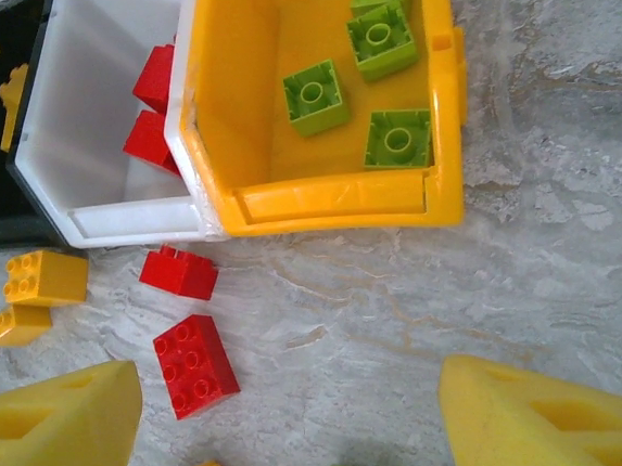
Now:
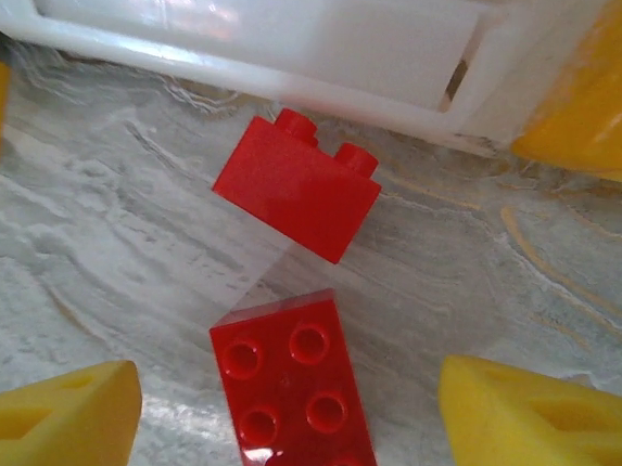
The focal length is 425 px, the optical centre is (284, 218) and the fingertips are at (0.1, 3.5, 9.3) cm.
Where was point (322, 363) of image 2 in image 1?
[187, 339]
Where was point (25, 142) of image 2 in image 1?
[94, 288]
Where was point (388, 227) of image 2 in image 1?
[228, 281]
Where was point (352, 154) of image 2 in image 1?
[183, 255]
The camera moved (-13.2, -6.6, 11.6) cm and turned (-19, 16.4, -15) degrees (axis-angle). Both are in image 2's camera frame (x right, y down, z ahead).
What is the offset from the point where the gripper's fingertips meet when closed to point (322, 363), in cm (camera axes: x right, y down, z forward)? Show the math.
Same point in image 1: (187, 339)
Lens distortion: small
With the camera's turn undone = (187, 339) rotated by (19, -16.4, 15) degrees = (39, 153)
Disparity in x = 39 - 322 = -283 px
Pixels from centre = 39 - 284 = -245 px
Depth = (focal length * move right - pixels from centre * move ahead) / disparity = (425 * (-13.2) - (-245) * 11.6) / (-283) = (-5610 - (-2842)) / (-283) = -2768 / (-283) = 9.8 cm
Right of the camera = (x - centre x) * depth / focal length = (322 - 284) * 9.8 / 425 = 0.9 cm
Down from the camera = (y - centre y) * depth / focal length = (363 - 218) * 9.8 / 425 = 3.3 cm
Offset = (right, down, depth) - fingertips = (0.9, 3.3, 9.8) - (0.1, 3.5, 9.3) = (0.8, -0.2, 0.5) cm
Between the fingers? yes
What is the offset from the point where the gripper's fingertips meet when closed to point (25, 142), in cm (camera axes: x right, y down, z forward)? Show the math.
Same point in image 1: (94, 288)
Lens distortion: small
With the camera's turn undone = (94, 288) rotated by (19, -16.4, 15) degrees = (-80, 63)
Disparity in x = -80 - 25 = -105 px
Pixels from centre = -80 - 284 = -364 px
Depth = (focal length * move right - pixels from centre * move ahead) / disparity = (425 * (-13.2) - (-364) * 11.6) / (-105) = (-5610 - (-4222.4)) / (-105) = -1387.6 / (-105) = 13.2 cm
Right of the camera = (x - centre x) * depth / focal length = (25 - 284) * 13.2 / 425 = -8.0 cm
Down from the camera = (y - centre y) * depth / focal length = (142 - 218) * 13.2 / 425 = -2.4 cm
Offset = (right, down, depth) - fingertips = (-8.0, -2.4, 13.2) - (0.1, 3.5, 9.3) = (-8.1, -5.9, 3.9) cm
Between the fingers? no
